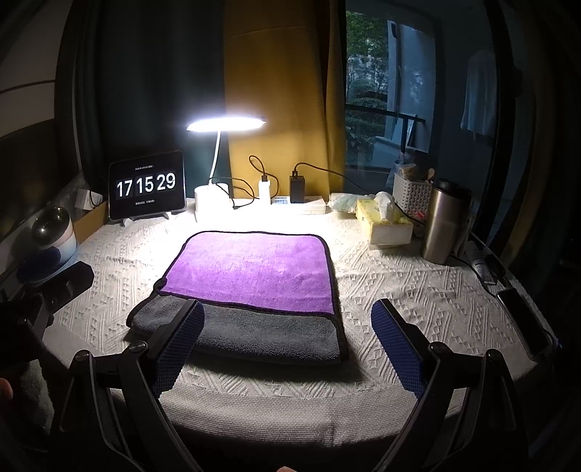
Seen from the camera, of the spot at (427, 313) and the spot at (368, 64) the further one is the spot at (368, 64).
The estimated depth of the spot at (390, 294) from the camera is 12.9 inches.
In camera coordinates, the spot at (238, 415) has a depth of 6.9 inches.
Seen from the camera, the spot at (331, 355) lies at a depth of 8.8 inches.
